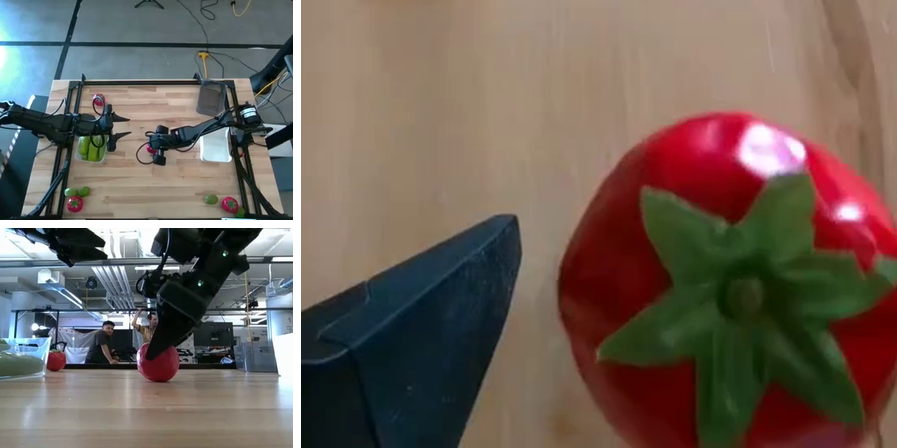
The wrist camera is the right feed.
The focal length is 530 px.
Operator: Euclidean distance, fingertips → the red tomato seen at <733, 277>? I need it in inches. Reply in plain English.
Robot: The Euclidean distance from the gripper fingertips to the red tomato seen at <733, 277> is 1.1 inches.
